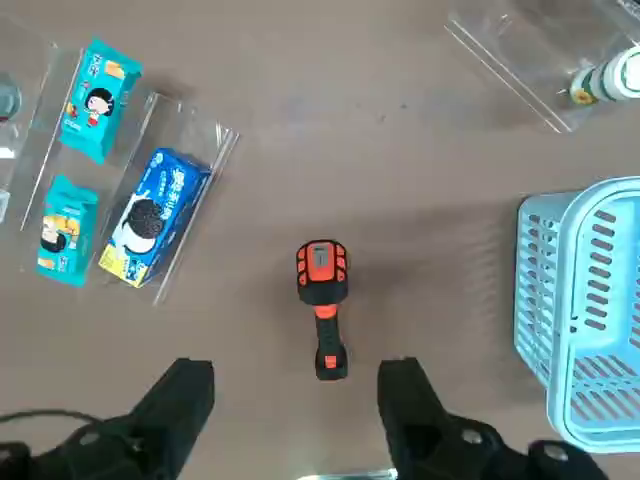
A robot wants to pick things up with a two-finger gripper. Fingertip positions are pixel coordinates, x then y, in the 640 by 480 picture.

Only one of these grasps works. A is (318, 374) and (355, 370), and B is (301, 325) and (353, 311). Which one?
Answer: B

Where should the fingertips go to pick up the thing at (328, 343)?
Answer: [[308, 314], [344, 310]]

